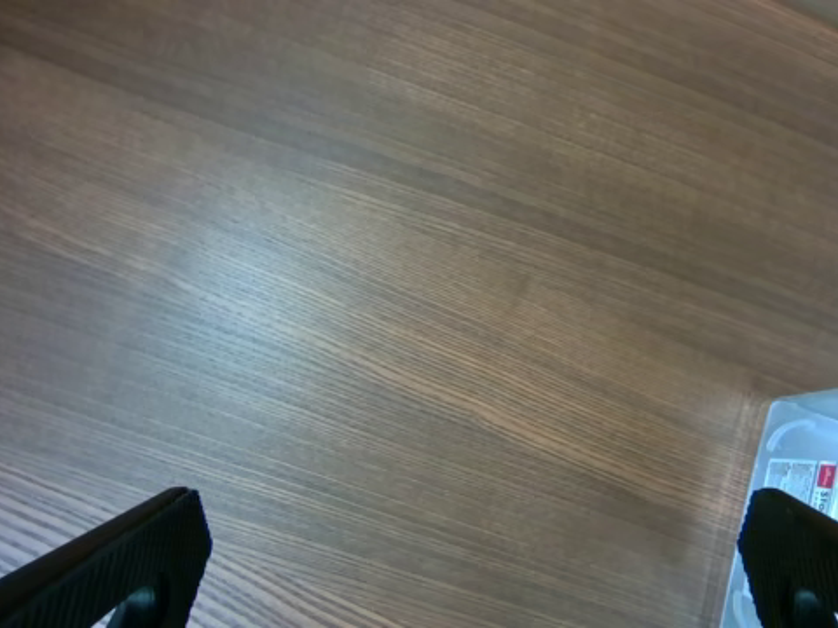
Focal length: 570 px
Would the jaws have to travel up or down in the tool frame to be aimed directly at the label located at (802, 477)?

The gripper should go down.

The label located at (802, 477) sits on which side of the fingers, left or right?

Right!

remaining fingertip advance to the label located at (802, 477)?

Roughly 170 millimeters ahead of the tips.

